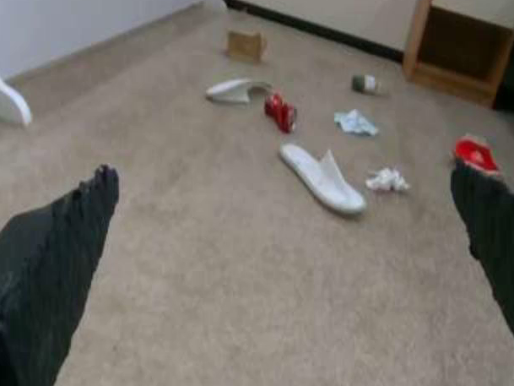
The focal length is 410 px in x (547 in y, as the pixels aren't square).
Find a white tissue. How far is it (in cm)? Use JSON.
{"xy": [386, 180], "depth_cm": 103.9}
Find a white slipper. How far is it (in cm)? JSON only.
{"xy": [321, 176], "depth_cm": 96.9}
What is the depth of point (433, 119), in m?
1.593
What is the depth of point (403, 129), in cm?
143.3
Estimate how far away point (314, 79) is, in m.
1.672
